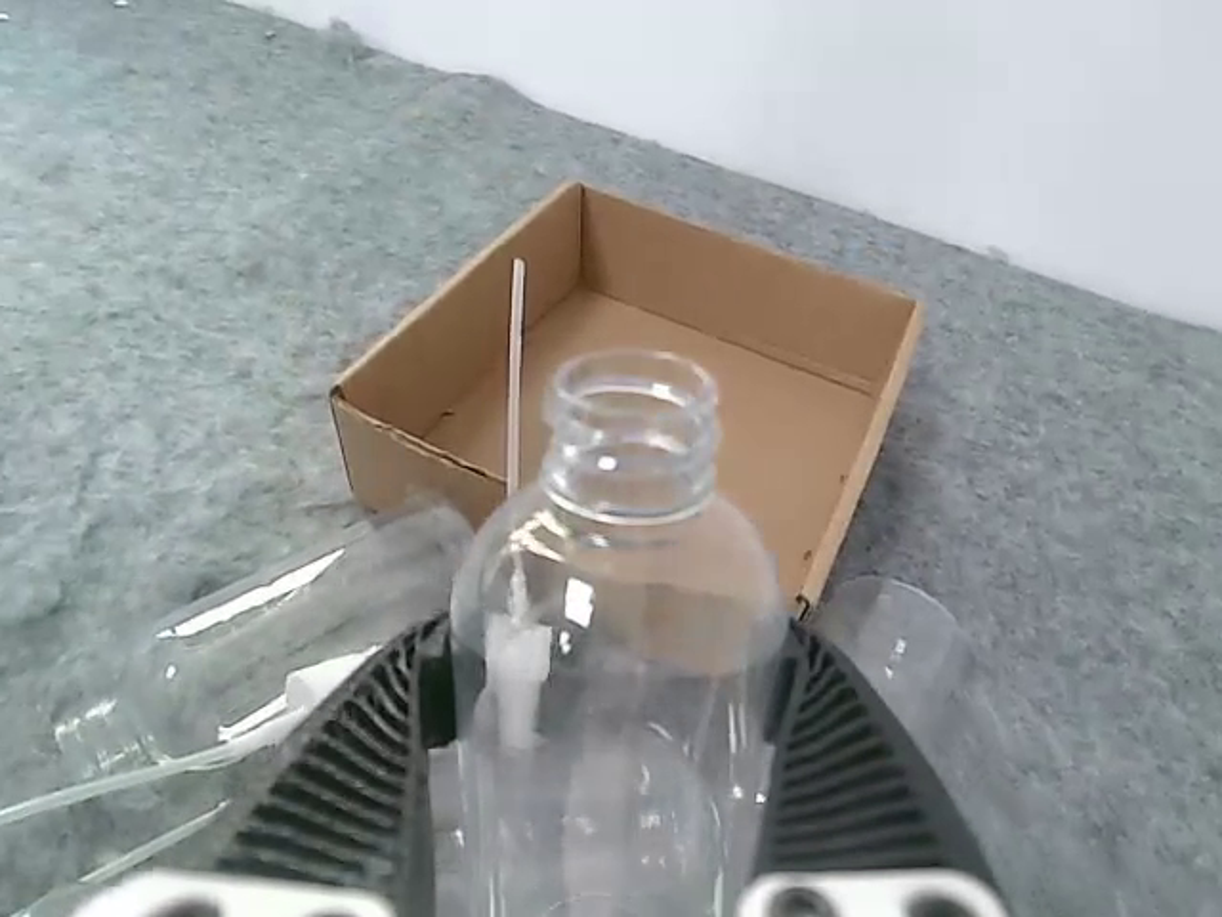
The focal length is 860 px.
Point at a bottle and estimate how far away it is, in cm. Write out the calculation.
Pixel: (617, 610)
Endpoints: (453, 634), (783, 634)
Size in the image = 783 - 453 = 330 px
Real size: about 4.5 cm
Depth = focal length * real size / size in the image = 860 * 4.5 / 330 = 11.7 cm
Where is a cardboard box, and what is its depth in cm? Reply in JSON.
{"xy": [804, 344], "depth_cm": 35.4}
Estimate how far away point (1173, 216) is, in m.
0.40
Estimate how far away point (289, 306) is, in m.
0.36
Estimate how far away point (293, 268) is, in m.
0.38
